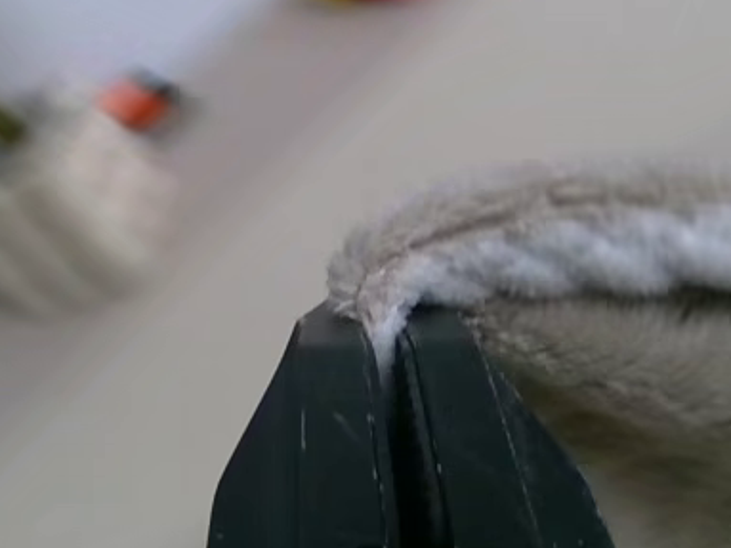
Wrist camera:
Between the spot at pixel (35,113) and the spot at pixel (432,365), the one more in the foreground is the spot at pixel (432,365).
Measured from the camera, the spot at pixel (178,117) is 502 mm away.
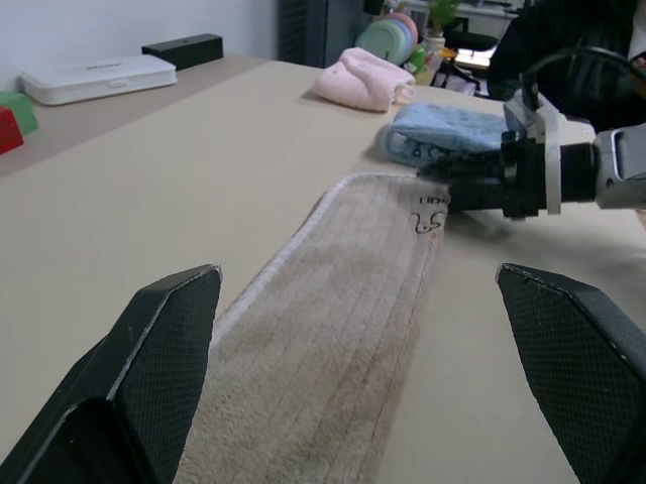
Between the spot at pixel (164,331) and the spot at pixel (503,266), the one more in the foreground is the spot at pixel (164,331).
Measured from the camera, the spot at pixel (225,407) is 188 mm away.
